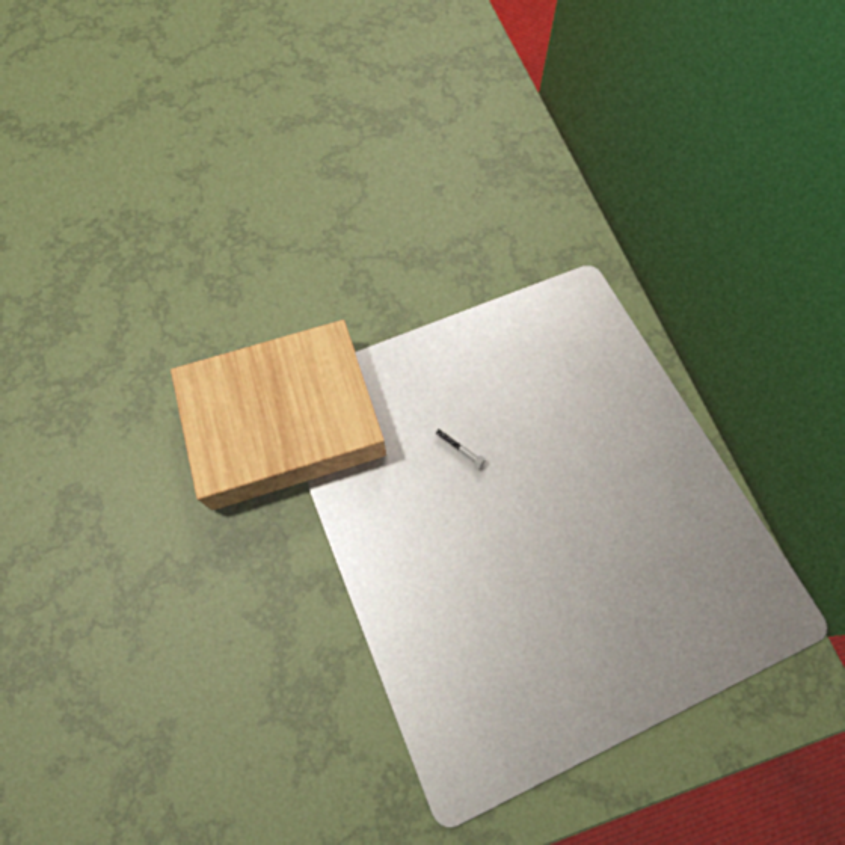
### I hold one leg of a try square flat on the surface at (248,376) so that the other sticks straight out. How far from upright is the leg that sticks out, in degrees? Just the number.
0

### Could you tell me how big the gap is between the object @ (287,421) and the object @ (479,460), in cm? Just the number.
4.2

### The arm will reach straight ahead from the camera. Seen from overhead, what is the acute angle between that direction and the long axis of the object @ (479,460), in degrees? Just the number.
51

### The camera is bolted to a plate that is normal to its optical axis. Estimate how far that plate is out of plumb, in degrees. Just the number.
68

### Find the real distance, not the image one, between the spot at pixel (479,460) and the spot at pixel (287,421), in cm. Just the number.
15.0

